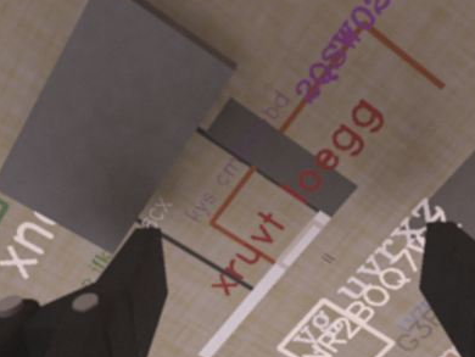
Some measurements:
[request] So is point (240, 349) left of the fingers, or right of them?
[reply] left
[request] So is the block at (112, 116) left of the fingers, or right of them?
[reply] left
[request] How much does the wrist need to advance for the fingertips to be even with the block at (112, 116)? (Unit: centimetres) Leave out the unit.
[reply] 1.1
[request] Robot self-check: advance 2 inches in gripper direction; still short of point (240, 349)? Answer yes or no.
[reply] No
